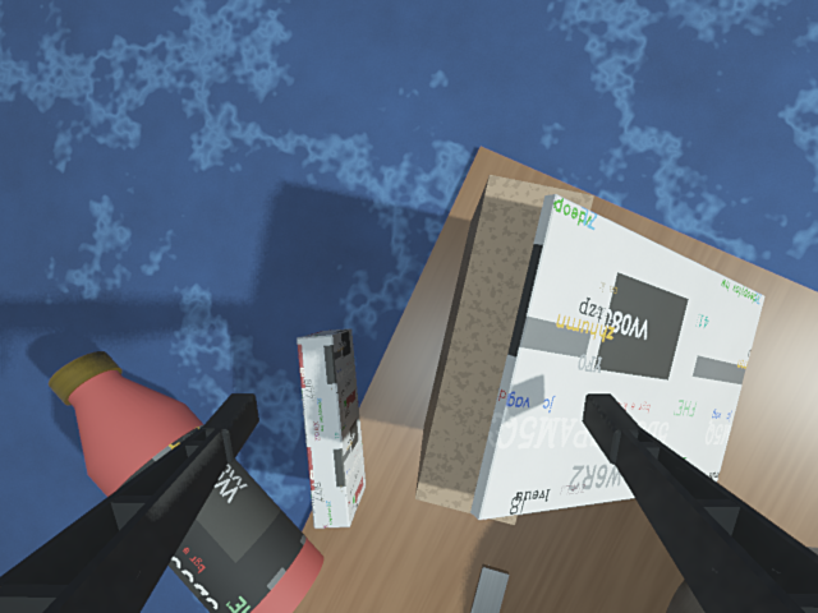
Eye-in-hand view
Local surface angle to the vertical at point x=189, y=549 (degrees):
85
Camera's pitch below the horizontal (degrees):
86
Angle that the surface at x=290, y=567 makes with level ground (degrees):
63
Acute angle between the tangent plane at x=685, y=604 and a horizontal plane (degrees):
63
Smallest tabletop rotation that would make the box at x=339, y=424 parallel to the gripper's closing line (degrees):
85
